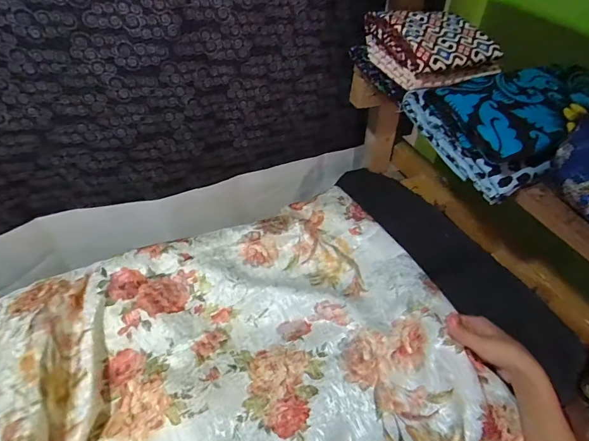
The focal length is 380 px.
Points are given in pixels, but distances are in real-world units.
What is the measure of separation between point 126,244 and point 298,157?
1.390 ft

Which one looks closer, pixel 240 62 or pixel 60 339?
pixel 60 339

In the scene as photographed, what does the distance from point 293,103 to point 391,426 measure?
601 mm

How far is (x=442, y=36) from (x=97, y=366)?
66.2cm

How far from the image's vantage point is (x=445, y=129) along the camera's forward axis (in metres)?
0.476

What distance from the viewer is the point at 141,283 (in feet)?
1.913

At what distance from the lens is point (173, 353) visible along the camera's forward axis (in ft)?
1.676

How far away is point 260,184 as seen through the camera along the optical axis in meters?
0.912

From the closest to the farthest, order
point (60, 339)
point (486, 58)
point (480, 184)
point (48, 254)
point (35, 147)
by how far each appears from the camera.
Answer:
point (480, 184) < point (60, 339) < point (486, 58) < point (35, 147) < point (48, 254)

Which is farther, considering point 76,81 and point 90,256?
point 90,256

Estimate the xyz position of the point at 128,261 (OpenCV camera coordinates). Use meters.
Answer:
(-0.244, 0.061, 0.594)

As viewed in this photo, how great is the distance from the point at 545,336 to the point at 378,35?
21.27 inches

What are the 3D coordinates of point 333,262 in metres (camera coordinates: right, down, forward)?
(0.067, 0.070, 0.625)

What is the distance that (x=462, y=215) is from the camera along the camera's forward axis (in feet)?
2.380

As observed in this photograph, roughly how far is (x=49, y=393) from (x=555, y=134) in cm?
64.3

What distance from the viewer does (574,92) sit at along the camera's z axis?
1.603ft

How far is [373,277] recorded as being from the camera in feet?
1.942

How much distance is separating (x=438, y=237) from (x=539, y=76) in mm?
317

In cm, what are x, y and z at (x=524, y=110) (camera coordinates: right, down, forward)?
(28.2, -13.6, 43.9)

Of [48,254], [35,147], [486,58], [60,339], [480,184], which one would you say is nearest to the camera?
[480,184]

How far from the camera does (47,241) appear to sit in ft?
2.639

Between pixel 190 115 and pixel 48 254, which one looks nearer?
pixel 190 115

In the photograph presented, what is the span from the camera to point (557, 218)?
409mm
